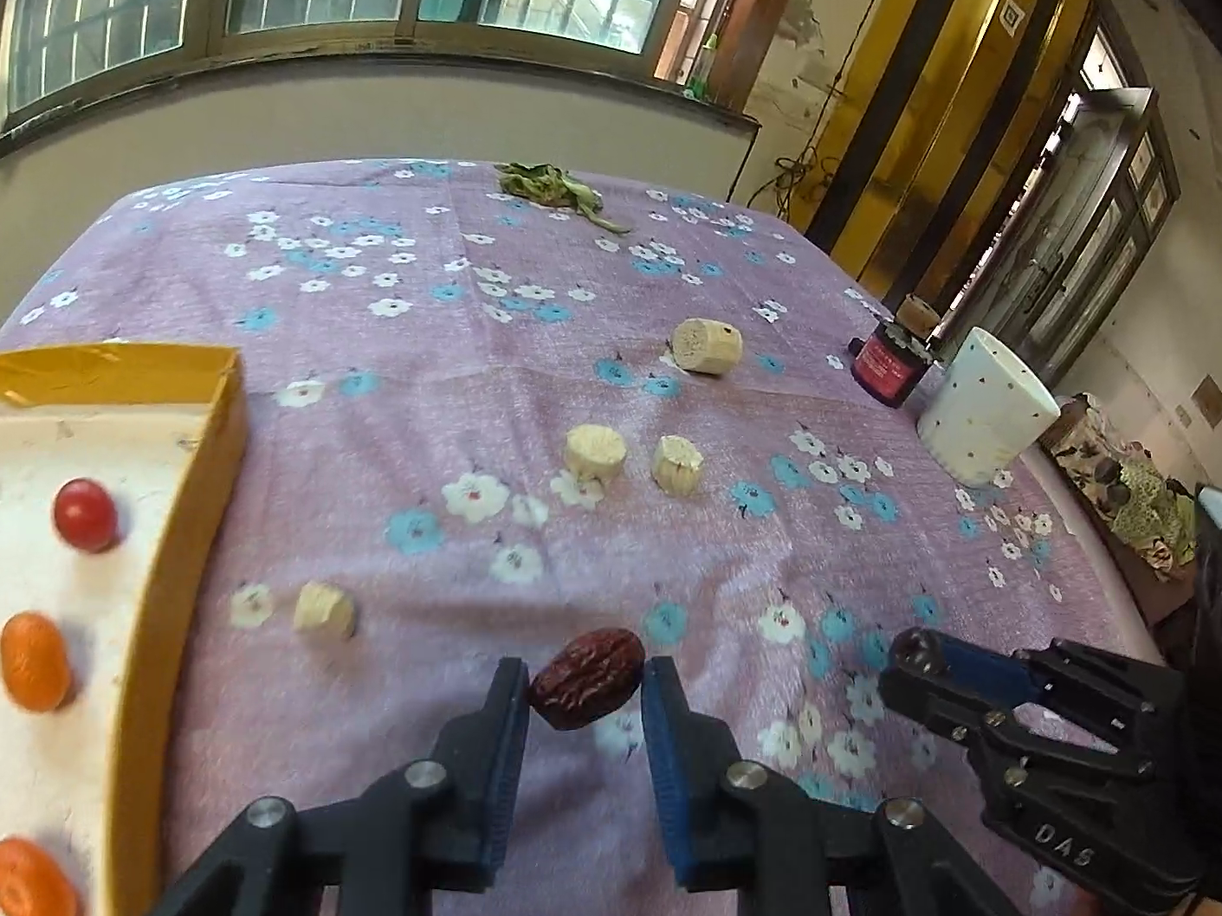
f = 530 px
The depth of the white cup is 30.4 centimeters.
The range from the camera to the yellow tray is 17.3 centimeters.
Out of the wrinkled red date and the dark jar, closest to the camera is the wrinkled red date.
